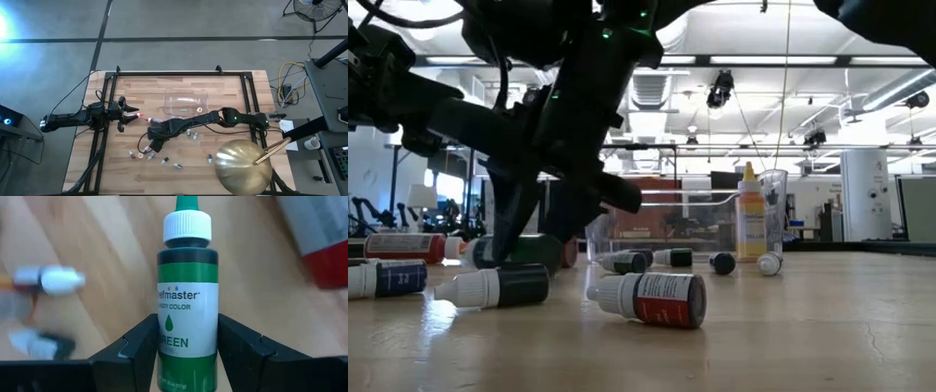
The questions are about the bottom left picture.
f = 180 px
How far in front of the end effector tip, along its axis, is the blurred white-capped bottle seen at x=49, y=280, in mm? Use a full sentence.
=> The approach depth from the fingertips to the blurred white-capped bottle seen at x=49, y=280 is about 13 mm.
Which way to the blurred white-capped bottle seen at x=49, y=280 from the tool tip, left or right? Use a full sentence.
=> Measured against the claw, the blurred white-capped bottle seen at x=49, y=280 lies left.
In the image seen by the wrist camera, must the arm shift upward or downward to aim at the blurred white-capped bottle seen at x=49, y=280? Use a full sentence.
=> Going by the hand-eye camera, the hand must shift toward the blurred white-capped bottle seen at x=49, y=280 up.
